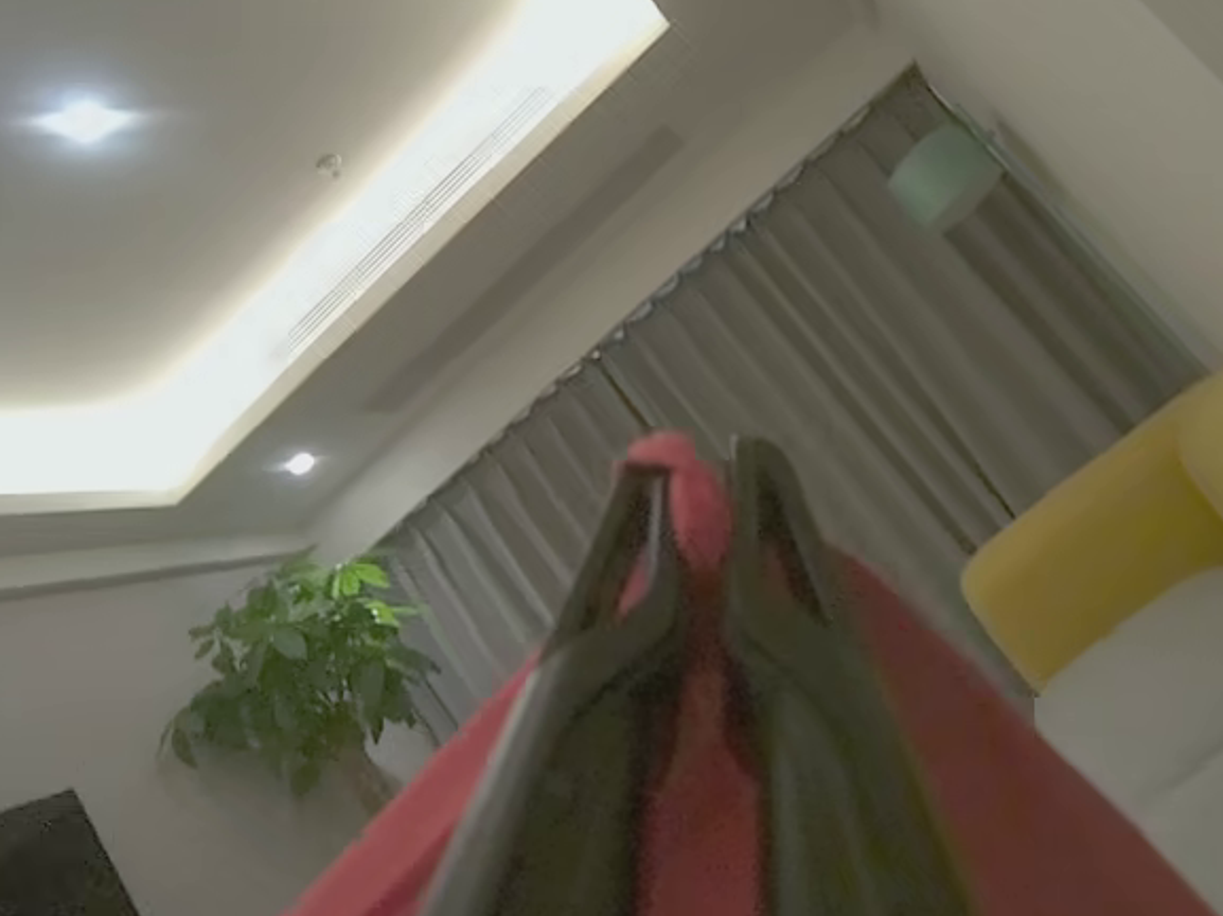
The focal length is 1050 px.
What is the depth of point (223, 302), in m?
3.036
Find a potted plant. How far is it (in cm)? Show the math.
Location: (304, 649)
Edges: (281, 776), (332, 568)
Span in pixels = sqrt((332 - 281)^2 + (776 - 568)^2) = 214 px
Physical span ≈ 64.5 cm
Distance from the camera = focal length * physical span / span in pixels = 1050 * 64.5 / 214 = 316.5 cm
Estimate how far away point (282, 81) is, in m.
2.486
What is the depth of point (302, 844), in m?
3.144
